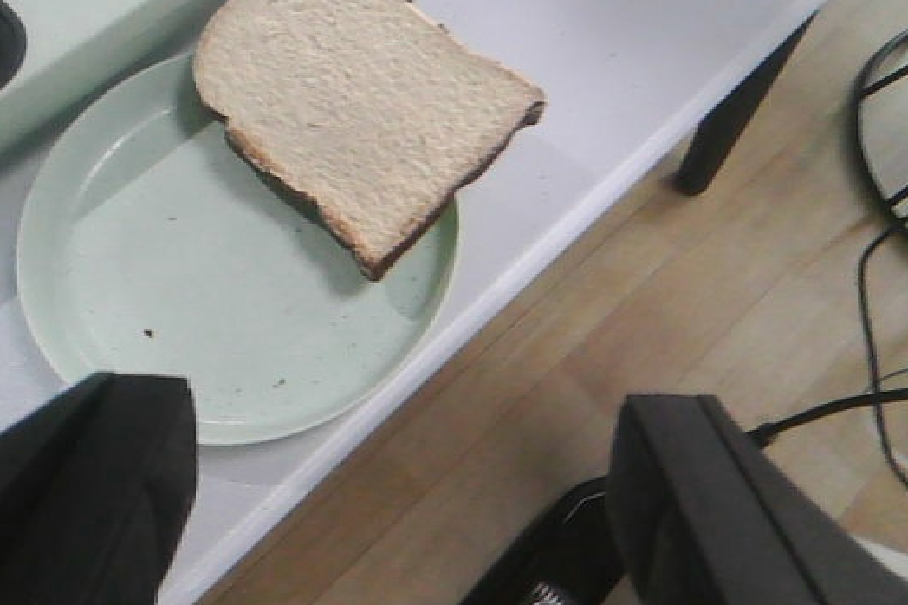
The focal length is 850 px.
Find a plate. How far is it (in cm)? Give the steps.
Position in the image: (163, 262)
Endpoints: (42, 169), (394, 370)
Span in pixels = sqrt((394 - 42)^2 + (370 - 169)^2) = 405 px
Actual span: about 17.5 cm
Distance from the camera = focal length * actual span / span in pixels = 850 * 17.5 / 405 = 36.7 cm
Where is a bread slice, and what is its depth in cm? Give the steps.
Position in the image: (340, 89)
Endpoints: (272, 175), (424, 16)
Span in pixels = sqrt((424 - 272)^2 + (175 - 16)^2) = 220 px
Actual span: about 10.1 cm
Distance from the camera = focal length * actual span / span in pixels = 850 * 10.1 / 220 = 39.0 cm
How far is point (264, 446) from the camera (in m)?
0.343
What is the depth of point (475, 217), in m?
0.392
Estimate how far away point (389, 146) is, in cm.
36.3
